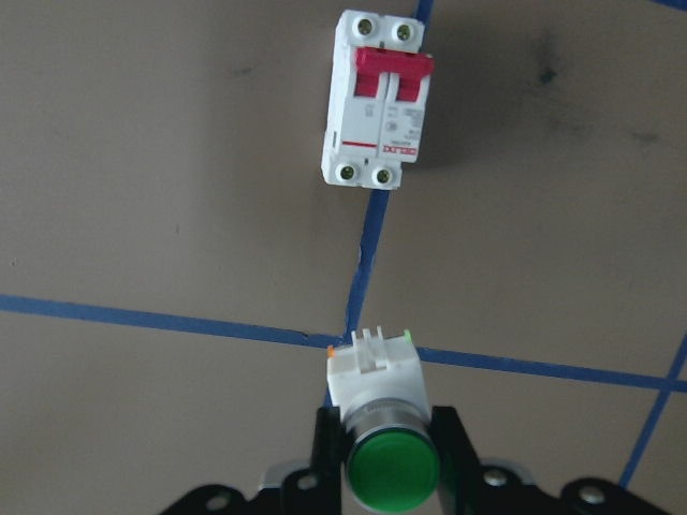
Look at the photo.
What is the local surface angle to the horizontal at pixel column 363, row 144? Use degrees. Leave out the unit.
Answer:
3
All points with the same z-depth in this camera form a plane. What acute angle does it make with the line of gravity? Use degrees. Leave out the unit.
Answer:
71
